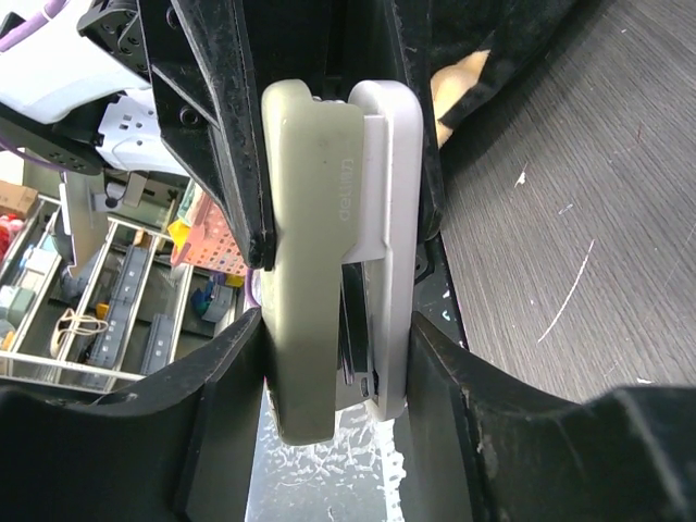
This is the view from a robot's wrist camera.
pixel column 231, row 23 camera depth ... 9.9 cm
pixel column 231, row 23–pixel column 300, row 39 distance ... 4.9 cm
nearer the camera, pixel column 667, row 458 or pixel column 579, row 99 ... pixel column 667, row 458
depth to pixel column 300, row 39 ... 14.3 cm
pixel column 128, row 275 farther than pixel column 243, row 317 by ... 377.6 cm
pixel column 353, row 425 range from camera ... 46.3 cm
